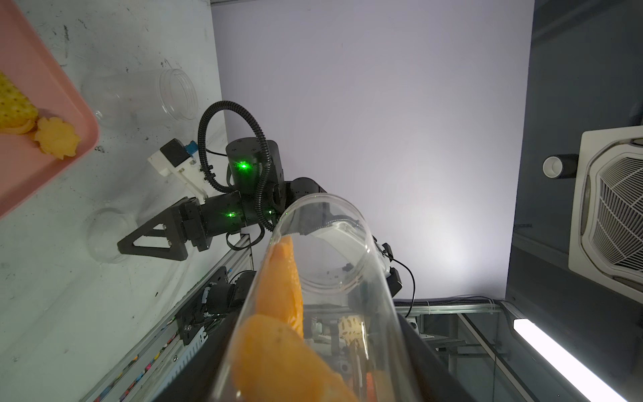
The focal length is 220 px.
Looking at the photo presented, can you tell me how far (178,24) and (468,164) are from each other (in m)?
0.889

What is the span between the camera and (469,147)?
0.738 m

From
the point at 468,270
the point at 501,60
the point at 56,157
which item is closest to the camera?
the point at 56,157

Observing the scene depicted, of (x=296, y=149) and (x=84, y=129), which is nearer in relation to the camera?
(x=84, y=129)

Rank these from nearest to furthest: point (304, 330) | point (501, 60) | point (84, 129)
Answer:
point (304, 330) < point (84, 129) < point (501, 60)

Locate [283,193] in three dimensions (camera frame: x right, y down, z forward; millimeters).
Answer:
(-52, -8, 352)

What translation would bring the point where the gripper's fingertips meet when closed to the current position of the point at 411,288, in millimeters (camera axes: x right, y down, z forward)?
(357, 264, 749)

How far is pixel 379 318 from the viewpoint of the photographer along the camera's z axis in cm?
7.3

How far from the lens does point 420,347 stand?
78 millimetres

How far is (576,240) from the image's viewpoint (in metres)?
1.668

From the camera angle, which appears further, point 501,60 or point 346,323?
point 501,60

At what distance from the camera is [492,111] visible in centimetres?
71.3

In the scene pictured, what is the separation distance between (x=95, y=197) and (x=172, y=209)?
11.7cm

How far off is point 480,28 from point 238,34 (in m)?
0.741

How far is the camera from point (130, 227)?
0.351 meters

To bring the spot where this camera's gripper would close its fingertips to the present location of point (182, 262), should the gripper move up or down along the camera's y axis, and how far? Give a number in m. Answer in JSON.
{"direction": "down", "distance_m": 0.075}

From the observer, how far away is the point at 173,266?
0.442 metres

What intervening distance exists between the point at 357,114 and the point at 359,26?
243 mm

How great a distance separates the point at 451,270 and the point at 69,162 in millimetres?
1000

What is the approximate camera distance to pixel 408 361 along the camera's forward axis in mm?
64

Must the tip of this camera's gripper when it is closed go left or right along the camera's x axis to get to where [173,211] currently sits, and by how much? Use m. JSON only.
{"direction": "left", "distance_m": 0.181}

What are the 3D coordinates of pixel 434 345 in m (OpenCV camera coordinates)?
(0.039, 0.046, 0.074)

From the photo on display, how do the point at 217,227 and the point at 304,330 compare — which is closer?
the point at 304,330

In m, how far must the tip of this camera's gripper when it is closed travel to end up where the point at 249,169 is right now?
0.251

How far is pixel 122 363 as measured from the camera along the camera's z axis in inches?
12.83

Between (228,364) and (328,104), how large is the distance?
30.06 inches

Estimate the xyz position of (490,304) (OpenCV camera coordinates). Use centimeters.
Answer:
(62.4, 35.5, 80.8)
